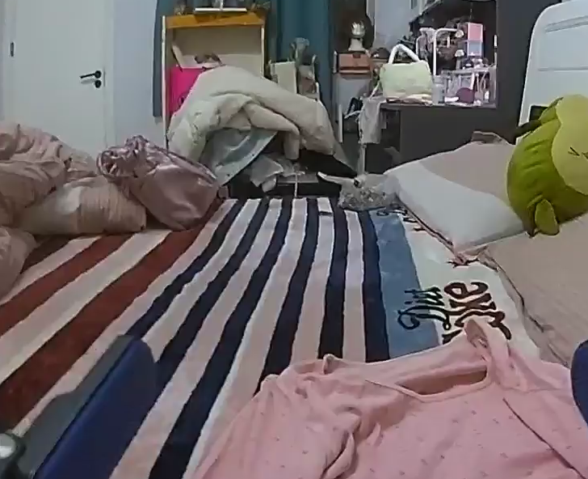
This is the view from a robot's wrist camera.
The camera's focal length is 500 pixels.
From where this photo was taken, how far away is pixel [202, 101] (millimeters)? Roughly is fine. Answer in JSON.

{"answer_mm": 1892}

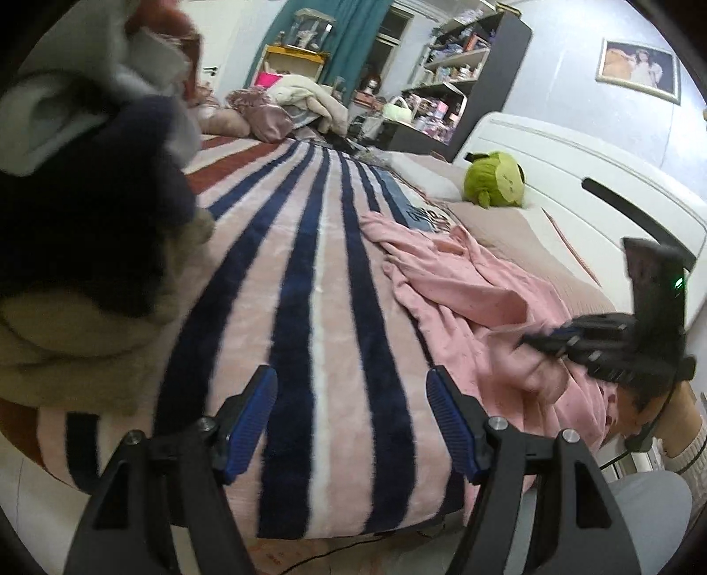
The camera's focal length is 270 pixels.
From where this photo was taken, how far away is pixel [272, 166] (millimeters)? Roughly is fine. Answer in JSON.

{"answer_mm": 631}

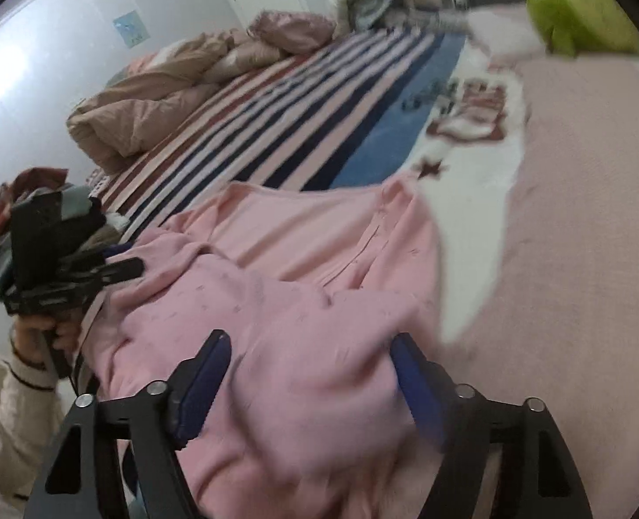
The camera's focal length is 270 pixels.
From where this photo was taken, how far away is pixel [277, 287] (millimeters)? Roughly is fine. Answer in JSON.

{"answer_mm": 164}

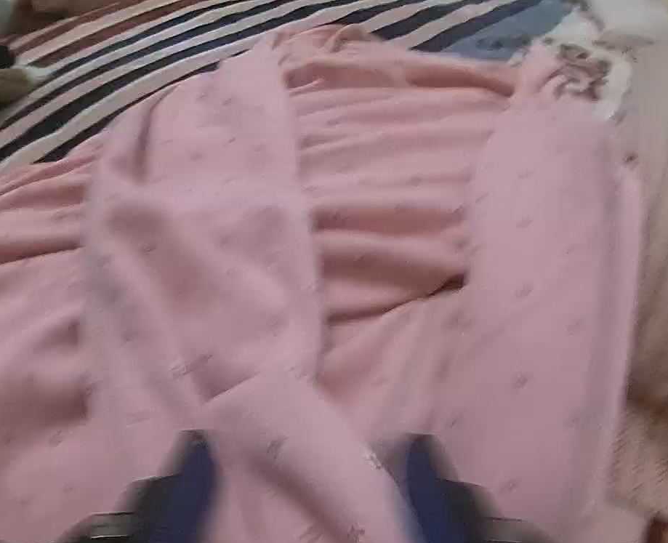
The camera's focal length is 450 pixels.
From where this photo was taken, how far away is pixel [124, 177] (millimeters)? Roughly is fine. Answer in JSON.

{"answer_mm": 203}

